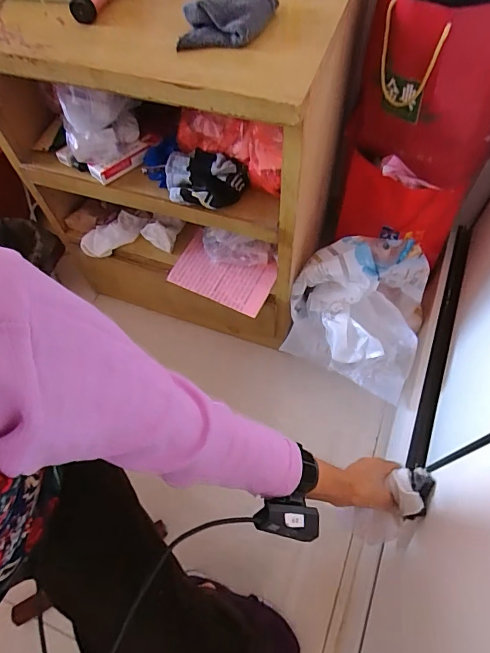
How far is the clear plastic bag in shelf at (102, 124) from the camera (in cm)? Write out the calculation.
Edge pixels: (63, 124), (138, 124)
Physical size: about 12.3 cm
Size in the image = 138 - 63 = 75 px
Focal length: about 420 px
Depth = focal length * physical size / size in the image = 420 * 12.3 / 75 = 68.9 cm
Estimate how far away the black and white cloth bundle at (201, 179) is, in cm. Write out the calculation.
Edge pixels: (166, 179), (248, 179)
Physical size: about 13.4 cm
Size in the image = 248 - 166 = 82 px
Depth = focal length * physical size / size in the image = 420 * 13.4 / 82 = 68.6 cm
